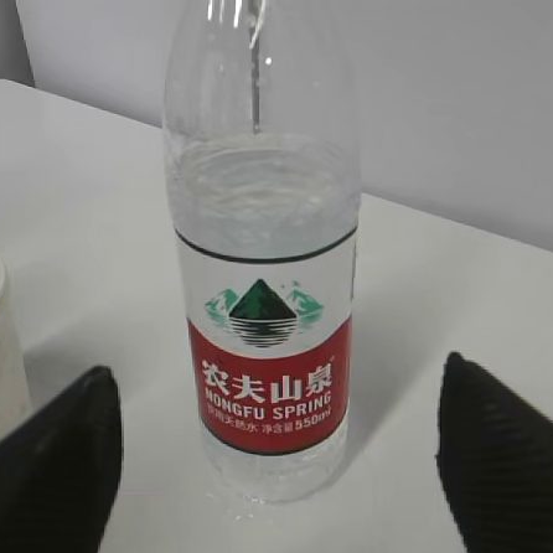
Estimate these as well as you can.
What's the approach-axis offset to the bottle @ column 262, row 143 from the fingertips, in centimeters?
7.6 cm

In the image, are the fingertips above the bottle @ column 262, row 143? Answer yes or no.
no

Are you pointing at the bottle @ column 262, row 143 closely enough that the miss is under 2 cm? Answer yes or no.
no

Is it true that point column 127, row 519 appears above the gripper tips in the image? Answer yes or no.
no

